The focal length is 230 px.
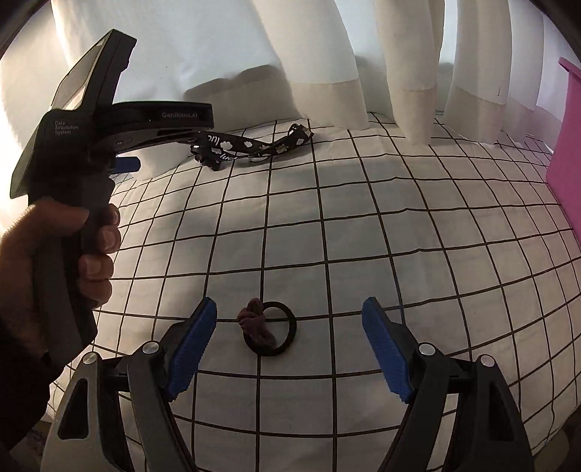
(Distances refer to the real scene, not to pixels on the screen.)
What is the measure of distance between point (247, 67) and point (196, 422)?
1.257 ft

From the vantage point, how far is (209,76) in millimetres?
254

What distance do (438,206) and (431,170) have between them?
0.170ft

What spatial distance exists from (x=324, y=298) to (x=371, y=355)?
0.050m

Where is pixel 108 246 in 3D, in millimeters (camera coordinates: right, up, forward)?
(-117, -5, 115)

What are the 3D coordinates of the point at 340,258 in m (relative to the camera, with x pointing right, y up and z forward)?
(0.037, -0.016, 0.166)

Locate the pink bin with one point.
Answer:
[574, 170]

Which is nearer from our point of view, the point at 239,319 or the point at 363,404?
the point at 363,404

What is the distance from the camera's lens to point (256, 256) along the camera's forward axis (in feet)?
0.594

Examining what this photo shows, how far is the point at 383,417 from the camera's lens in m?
0.097

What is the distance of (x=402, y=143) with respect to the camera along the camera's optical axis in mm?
232

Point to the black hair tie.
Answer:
[270,330]

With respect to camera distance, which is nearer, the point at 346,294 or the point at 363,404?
the point at 363,404

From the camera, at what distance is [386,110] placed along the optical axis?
27.4 cm

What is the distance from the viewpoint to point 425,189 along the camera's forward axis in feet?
0.617

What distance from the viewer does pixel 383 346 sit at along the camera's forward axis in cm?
7.1

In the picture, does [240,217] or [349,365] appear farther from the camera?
[240,217]

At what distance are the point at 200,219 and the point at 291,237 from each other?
9.8 centimetres

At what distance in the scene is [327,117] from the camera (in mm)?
256
